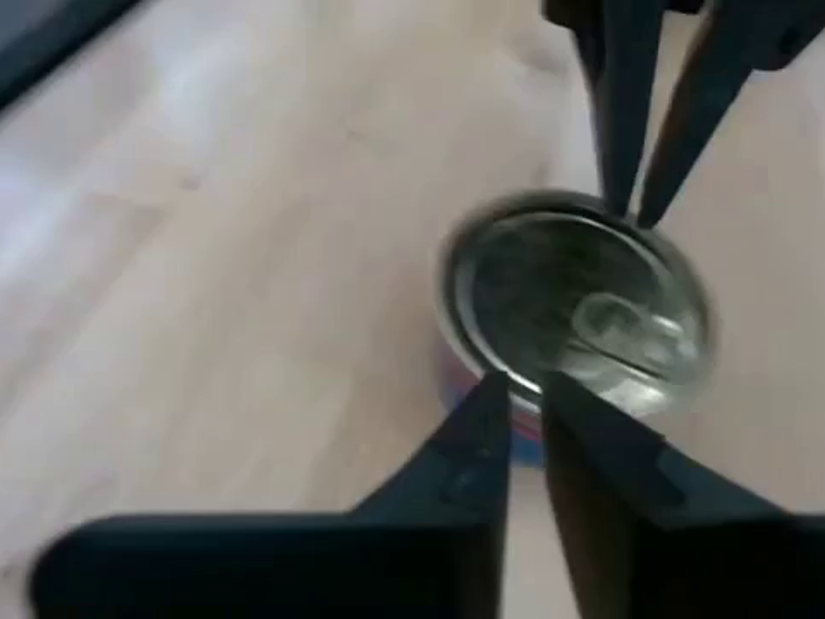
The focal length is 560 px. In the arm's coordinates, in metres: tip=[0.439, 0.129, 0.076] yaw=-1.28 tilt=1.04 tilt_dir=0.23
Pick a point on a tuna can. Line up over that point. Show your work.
Tuna can: at (571, 291)
Going straight down, the gripper lands at: (474, 522)
Error right in the picture ≈ 0.022 m
Error up in the picture ≈ 0.048 m
Picture right, in the arm's axes = (cos(yaw), sin(yaw)) = (cos(-1.28), sin(-1.28)) = (0.287, -0.958)
Picture up, in the arm's axes = (-sin(yaw), cos(yaw)) = (0.958, 0.287)
Move = error right × picture right + error up × picture up = 0.022 × (0.287, -0.958) + 0.048 × (0.958, 0.287) = (0.052, -0.007) m
Target = tip + move = (0.439, 0.129) + (0.052, -0.007) = (0.491, 0.122) m
Distance to move = √(0.052² + (-0.007)²) = 0.052 m
Lined up before the move (within 0.02 m)? 0.052 ≥ 0.02, so no
